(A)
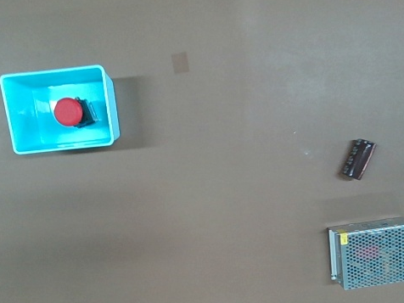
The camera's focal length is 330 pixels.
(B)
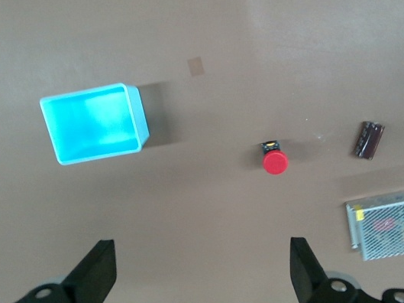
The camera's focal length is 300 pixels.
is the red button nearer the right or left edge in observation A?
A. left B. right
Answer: A. left
